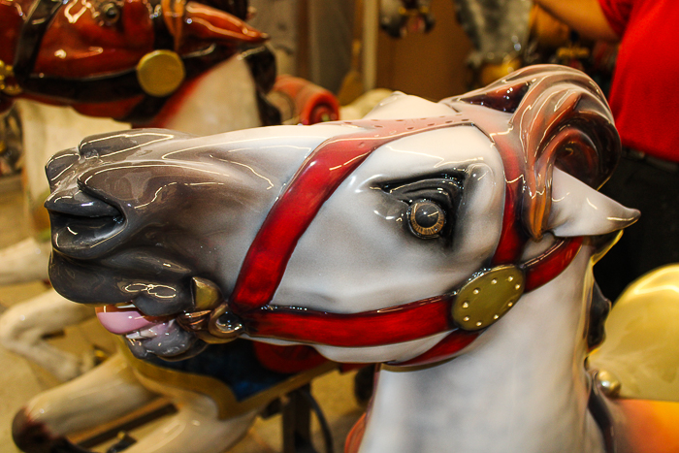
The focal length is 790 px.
- If you measured from the camera, would point 662,305 or point 233,198 be closer?
(A) point 662,305
(B) point 233,198
- B
- Give me the range from the camera to the gold metallic ornament seen at 487,297.
(A) 4.5 in
(B) 8.4 in
(C) 15.5 in
(D) 28.7 in
- D
- Measure the straight-line distance from point 296,154 to the gold metallic ornament seen at 487,297.
(A) 4.7 in
(B) 2.5 in
(C) 16.2 in
(D) 8.7 in
- D
- Find the depth of point 332,275.
(A) 27.1 in
(B) 128.8 in
(C) 280.9 in
(D) 59.0 in
- A
